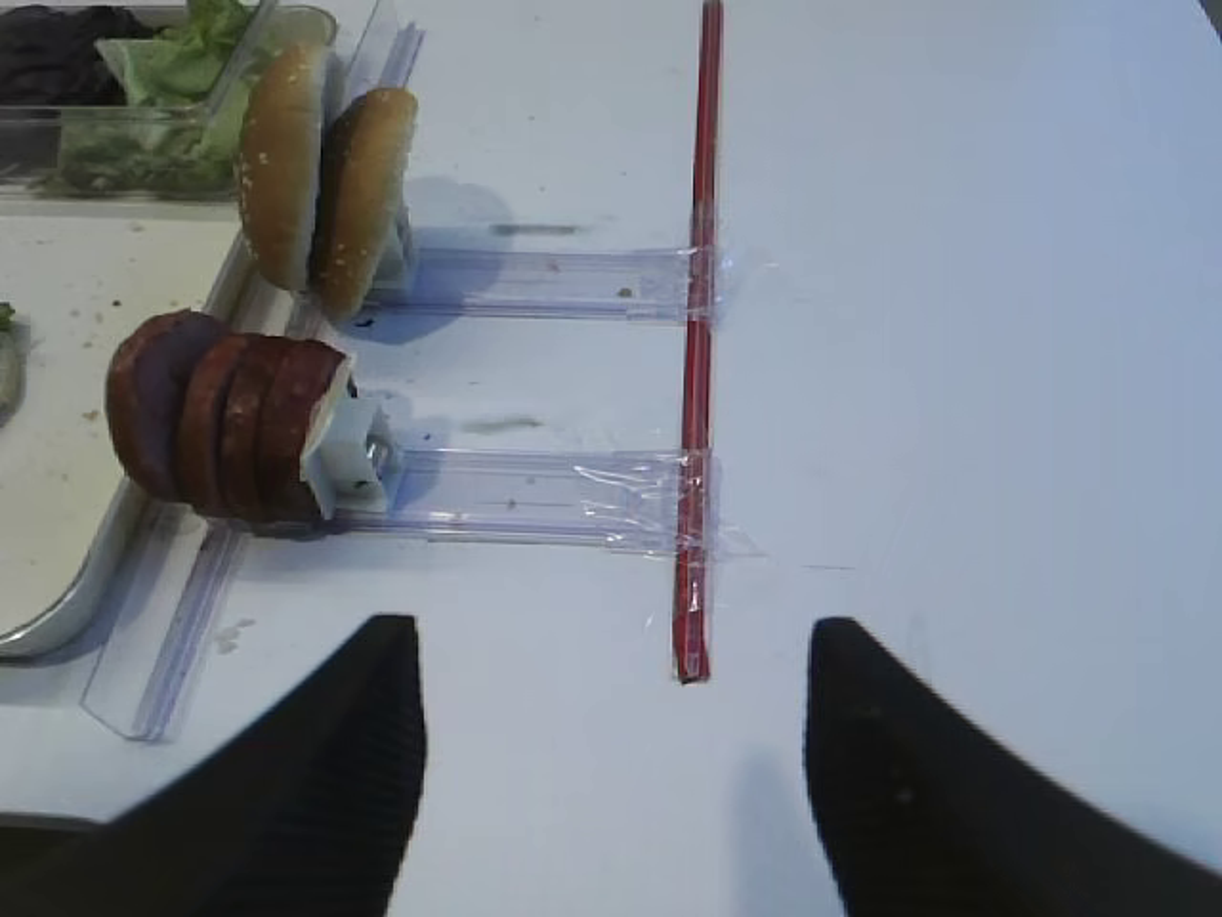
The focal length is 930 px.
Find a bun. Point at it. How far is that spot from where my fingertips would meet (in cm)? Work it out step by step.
Where the fingertips would meet: at (614, 687), depth ≈ 11.9 cm
Bun: at (294, 104), depth ≈ 31.4 cm
Forward = object depth - fingertip depth = 31.4 - 11.9 = 19.5 cm
Right of the fingertips ≈ -10.7 cm
Down from the fingertips ≈ -14.2 cm
Total distance = sqrt(forward^2 + right^2 + down^2) = sqrt(19.5^2 + (-10.7)^2 + (-14.2)^2) = 26.4 cm
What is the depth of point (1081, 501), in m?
0.33
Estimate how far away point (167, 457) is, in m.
0.29
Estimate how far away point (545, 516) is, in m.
0.34
